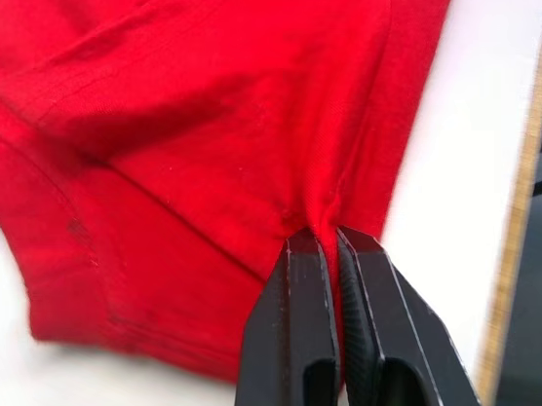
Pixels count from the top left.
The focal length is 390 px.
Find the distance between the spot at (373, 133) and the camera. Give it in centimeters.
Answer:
10.9 centimeters.
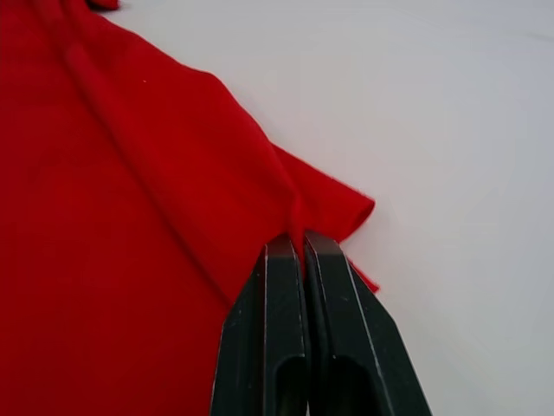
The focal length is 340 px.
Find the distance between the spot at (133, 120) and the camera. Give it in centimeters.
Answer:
16.8 centimeters.
